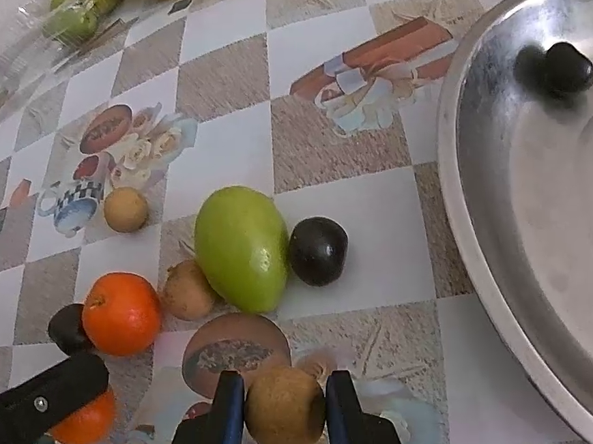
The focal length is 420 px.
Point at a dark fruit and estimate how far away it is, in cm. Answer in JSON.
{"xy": [317, 240], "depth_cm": 15.9}
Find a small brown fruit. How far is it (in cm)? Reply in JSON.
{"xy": [283, 409], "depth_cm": 11.1}
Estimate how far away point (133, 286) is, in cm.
18.4
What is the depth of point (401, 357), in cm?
15.4
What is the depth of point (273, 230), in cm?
16.3
